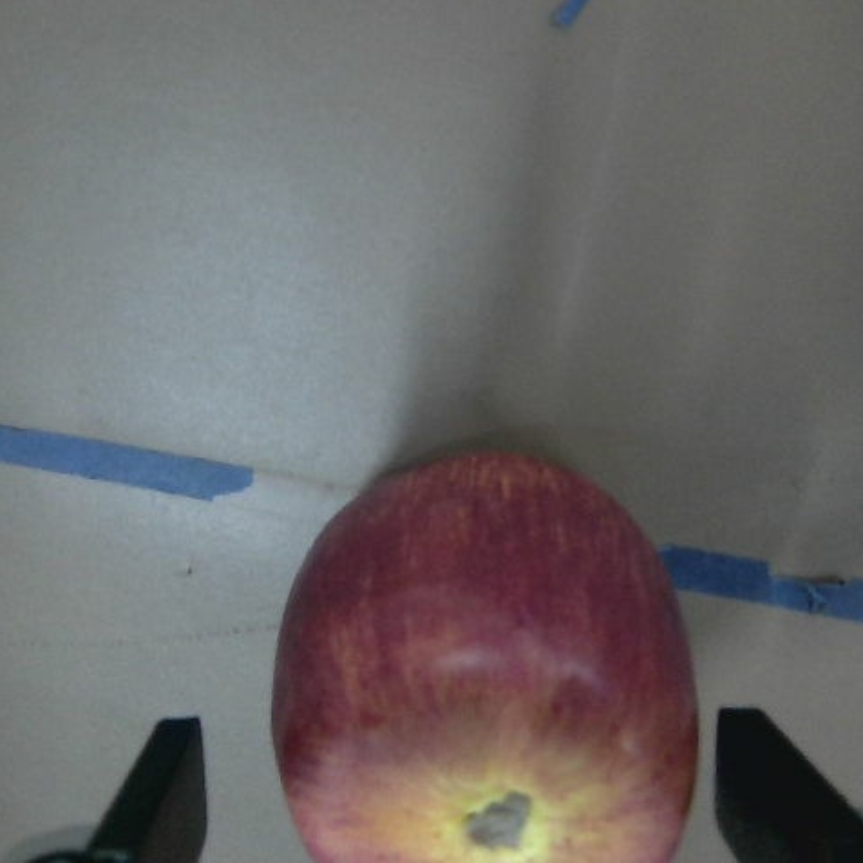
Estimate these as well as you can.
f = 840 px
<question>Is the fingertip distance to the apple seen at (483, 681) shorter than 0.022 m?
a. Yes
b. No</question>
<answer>b</answer>
